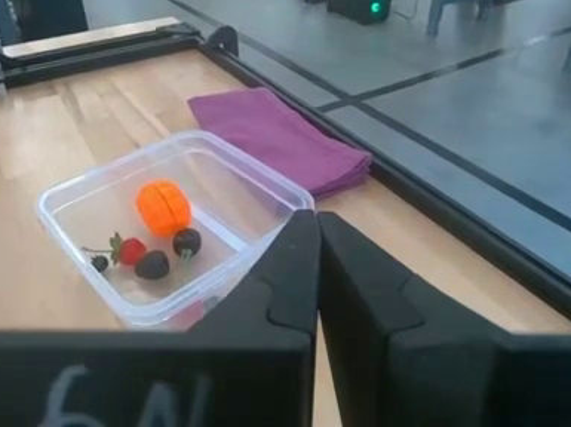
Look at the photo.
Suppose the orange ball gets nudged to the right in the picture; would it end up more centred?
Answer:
yes
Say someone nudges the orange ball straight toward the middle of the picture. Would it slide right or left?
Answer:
right
